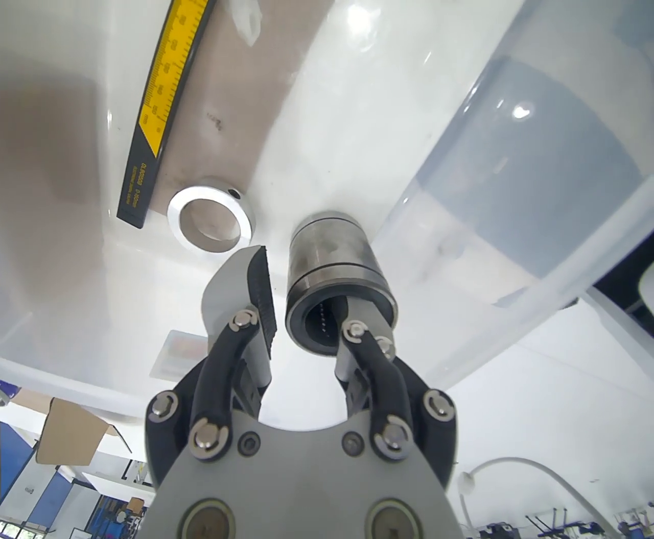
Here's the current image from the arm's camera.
How far into the scene is the dark steel cylindrical bearing at (333, 265), counting from the camera, in meters? A rough figure will do. Answer in a sentence.

That's 0.11 meters.

Which one's further back, the spot at (310, 365) or the yellow-and-black caliper at (158, 117)? Tell me briefly.

the spot at (310, 365)

Which of the spot at (121, 310) and the spot at (468, 120) is the camera farther from? Tell me briefly.

The spot at (121, 310), by depth.

what depth is the spot at (51, 320) at
(in meters) A rough figure will do. Answer in a sentence.

The depth is 0.22 meters.

distance from camera to the spot at (499, 96), in meters? A rough figure will do. Tell me briefly.

Roughly 0.11 meters.

